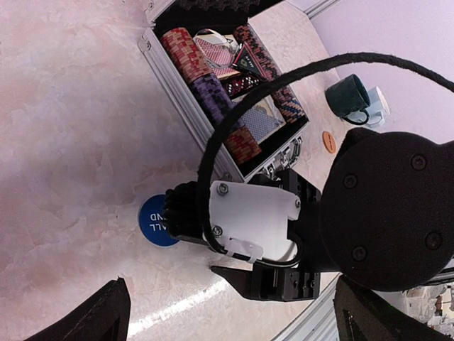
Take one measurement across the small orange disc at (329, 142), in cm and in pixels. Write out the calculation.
Physical size ≈ 4.8 cm
Edge pixels: (325, 131), (333, 153)
Size in the image = √((333 − 325)² + (153 − 131)²) = 23 px
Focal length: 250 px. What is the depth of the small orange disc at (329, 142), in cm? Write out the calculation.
Distance = focal length × physical size / size in the image = 250 × 4.8 / 23 = 52.2 cm
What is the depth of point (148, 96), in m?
0.254
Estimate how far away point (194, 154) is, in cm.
27.3
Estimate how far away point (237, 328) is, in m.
0.241
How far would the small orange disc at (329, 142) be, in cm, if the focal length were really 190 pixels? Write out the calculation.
Distance = focal length × physical size / size in the image = 190 × 4.8 / 23 = 39.7 cm
